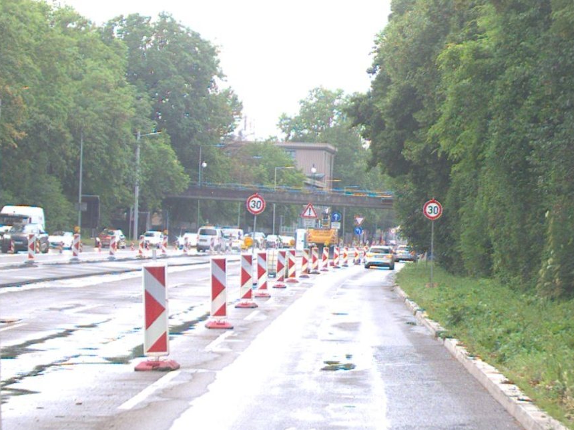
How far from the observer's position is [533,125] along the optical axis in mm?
54957

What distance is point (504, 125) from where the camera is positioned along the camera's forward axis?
186 feet

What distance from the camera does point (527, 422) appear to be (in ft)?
65.2

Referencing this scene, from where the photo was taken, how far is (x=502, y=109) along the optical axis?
185ft

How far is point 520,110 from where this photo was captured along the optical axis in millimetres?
55627

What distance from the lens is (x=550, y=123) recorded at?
4614cm
